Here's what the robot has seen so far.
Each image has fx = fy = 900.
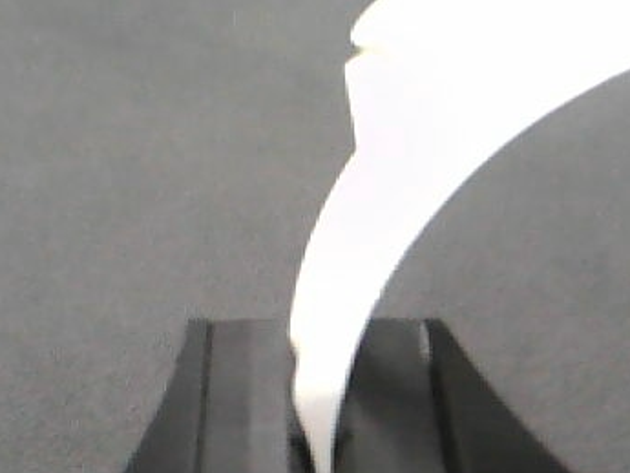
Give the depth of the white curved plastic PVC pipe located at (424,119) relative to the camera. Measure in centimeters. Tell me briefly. Looks like 9.7 centimeters.
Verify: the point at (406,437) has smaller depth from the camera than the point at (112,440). yes
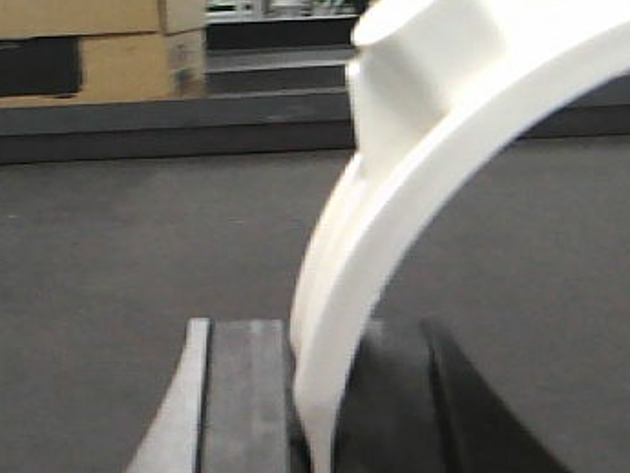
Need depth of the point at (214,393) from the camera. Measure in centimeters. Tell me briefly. 9.7 centimeters from the camera.
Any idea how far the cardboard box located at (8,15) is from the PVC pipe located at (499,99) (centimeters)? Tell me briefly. My estimate is 115.0 centimeters.
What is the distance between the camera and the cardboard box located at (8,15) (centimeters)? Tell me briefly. Depth: 112.5 centimeters.
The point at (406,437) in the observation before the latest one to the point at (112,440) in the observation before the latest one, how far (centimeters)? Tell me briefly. Estimated: 29.3 centimeters.
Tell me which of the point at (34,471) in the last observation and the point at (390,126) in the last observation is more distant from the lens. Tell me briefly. The point at (34,471) in the last observation is farther.
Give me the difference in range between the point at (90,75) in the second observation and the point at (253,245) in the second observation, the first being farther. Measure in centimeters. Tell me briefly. The point at (90,75) in the second observation is 26.0 centimeters farther back.
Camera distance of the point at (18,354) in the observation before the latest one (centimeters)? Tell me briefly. Roughly 39.9 centimeters.
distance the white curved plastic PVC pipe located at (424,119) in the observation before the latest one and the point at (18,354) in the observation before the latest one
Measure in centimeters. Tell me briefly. I get 33.9 centimeters.
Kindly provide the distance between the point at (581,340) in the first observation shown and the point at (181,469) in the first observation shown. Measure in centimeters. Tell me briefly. Roughly 31.3 centimeters.
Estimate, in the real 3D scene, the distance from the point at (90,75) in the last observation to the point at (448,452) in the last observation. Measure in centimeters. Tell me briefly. Looks like 113.2 centimeters.
